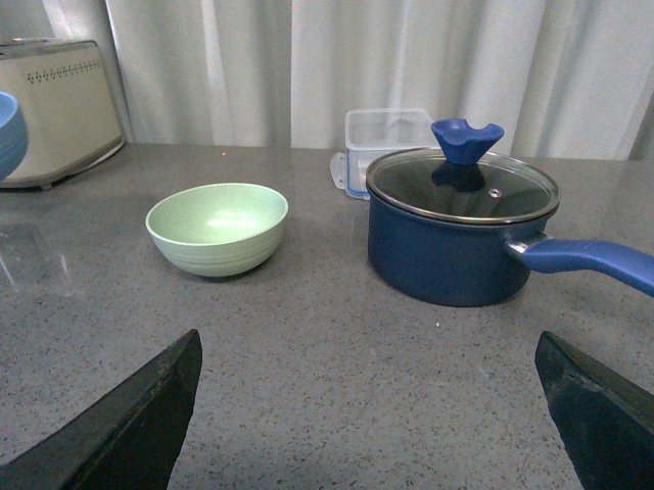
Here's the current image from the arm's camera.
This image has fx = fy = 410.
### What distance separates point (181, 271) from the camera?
Approx. 401 mm

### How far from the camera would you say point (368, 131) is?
Approx. 720 mm

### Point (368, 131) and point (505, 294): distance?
Approx. 454 mm

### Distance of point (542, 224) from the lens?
Approx. 318 mm

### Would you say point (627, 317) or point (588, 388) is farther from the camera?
Point (627, 317)

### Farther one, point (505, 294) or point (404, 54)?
Point (404, 54)

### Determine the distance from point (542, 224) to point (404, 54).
Approx. 446 mm

